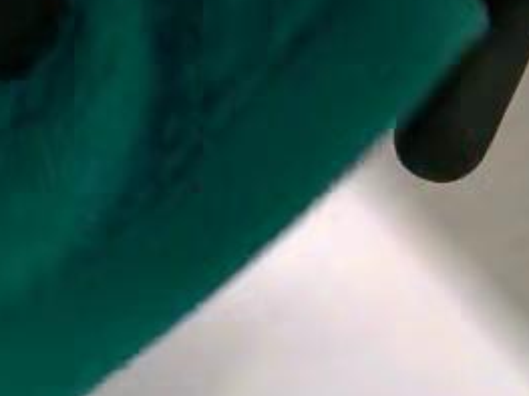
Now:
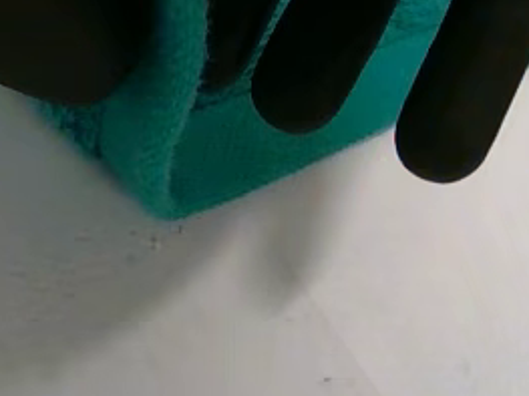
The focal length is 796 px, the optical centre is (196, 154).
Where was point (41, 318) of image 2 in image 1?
out of view
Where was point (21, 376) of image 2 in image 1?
out of view
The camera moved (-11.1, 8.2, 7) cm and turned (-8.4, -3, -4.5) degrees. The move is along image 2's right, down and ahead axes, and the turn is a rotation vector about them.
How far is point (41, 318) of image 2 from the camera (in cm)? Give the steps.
In image 1: out of view, so can't triangulate
Depth by eye ≈ 12.4 cm
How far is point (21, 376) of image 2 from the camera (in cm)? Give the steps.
In image 1: out of view, so can't triangulate
Depth by eye ≈ 11.8 cm
